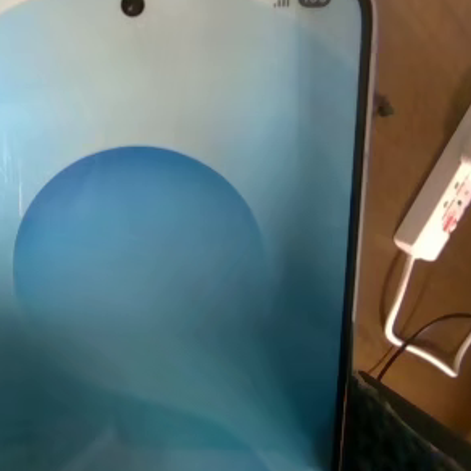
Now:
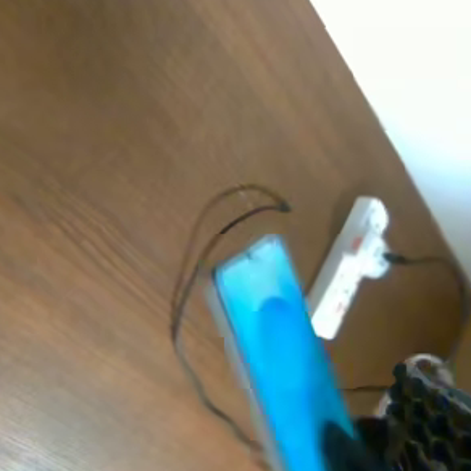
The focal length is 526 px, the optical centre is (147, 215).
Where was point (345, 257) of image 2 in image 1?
[465, 163]
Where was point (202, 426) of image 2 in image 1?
hidden
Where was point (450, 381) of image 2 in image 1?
out of view
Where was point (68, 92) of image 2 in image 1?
hidden
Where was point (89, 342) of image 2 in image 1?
hidden
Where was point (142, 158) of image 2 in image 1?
hidden
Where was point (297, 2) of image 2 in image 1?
out of view
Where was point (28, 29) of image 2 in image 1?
out of view
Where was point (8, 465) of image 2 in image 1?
hidden
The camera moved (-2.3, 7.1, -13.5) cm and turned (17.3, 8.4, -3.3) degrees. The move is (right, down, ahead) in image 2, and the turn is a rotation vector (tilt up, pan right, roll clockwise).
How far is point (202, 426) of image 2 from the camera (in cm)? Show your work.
Same point in image 1: hidden, so can't triangulate
Depth ~ 60.5 cm
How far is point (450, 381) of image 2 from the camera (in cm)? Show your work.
Same point in image 1: out of view, so can't triangulate
Depth ~ 94.6 cm
